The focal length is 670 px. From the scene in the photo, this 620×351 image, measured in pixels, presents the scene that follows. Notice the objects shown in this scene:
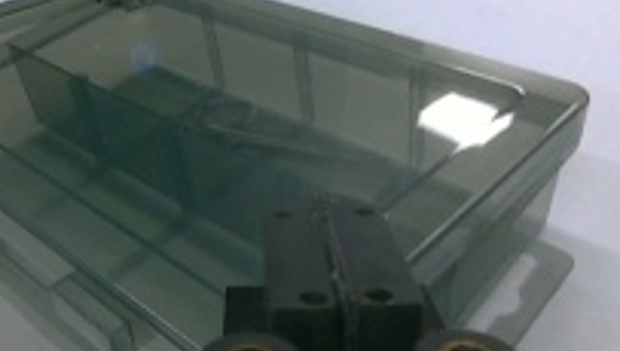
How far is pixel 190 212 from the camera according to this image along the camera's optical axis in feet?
0.71

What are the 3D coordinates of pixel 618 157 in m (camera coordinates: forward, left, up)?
(0.231, -0.103, 0.006)

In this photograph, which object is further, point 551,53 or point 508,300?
point 551,53

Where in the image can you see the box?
[209, 135]

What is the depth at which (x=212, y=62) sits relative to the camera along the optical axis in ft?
0.89

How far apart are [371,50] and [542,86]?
0.187ft

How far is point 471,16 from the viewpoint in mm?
319

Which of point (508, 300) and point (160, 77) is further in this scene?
point (160, 77)

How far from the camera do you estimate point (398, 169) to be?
0.739ft

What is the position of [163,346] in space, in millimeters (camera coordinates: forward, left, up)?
(113, 26, -30)

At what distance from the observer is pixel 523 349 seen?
175 millimetres

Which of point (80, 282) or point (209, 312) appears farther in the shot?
point (209, 312)

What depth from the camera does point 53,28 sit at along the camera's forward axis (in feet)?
0.85

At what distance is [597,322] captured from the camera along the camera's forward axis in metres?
0.18

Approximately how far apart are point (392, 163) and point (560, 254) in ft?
0.20

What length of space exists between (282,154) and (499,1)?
0.500 feet

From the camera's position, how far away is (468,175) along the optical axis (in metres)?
0.15
